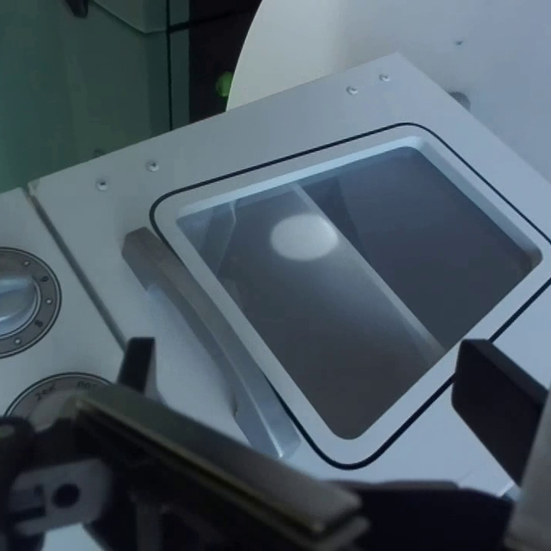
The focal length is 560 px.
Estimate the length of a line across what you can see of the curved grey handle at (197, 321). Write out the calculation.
Real size ≈ 12.3 cm
Edges: (135, 230), (288, 455)
Size in pixels = √((288 - 135)² + (455 - 230)²) = 272 px
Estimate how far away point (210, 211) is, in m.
0.317
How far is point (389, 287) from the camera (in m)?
0.313
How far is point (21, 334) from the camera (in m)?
0.253
